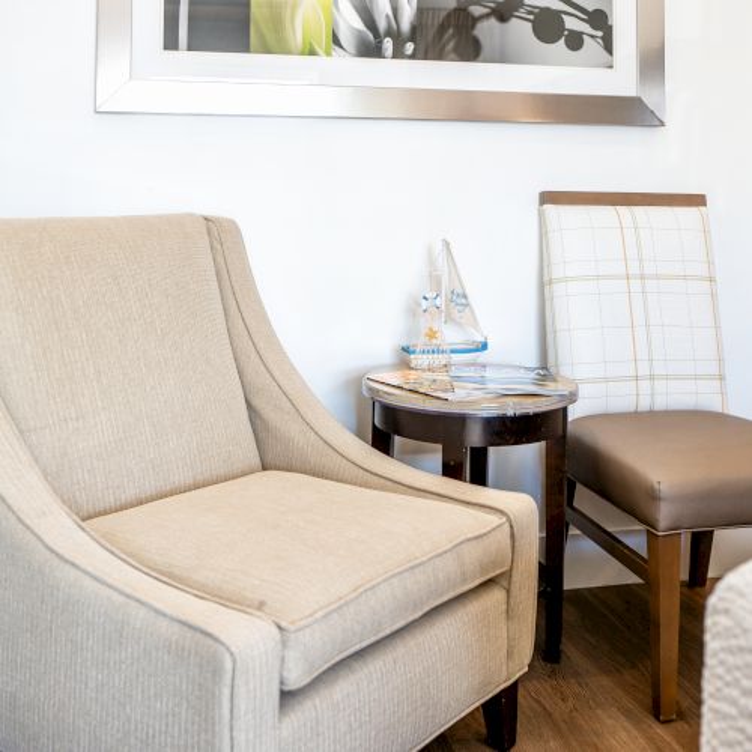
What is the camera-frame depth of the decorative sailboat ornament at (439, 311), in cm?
228.3
